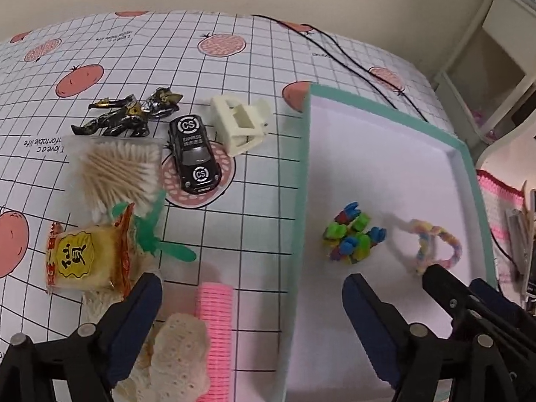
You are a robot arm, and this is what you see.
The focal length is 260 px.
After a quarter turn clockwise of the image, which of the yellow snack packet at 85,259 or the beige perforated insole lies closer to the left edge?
The beige perforated insole
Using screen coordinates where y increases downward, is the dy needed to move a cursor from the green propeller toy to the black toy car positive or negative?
Negative
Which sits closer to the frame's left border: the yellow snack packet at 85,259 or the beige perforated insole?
The yellow snack packet
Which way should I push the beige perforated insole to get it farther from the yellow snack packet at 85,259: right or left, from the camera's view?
Right
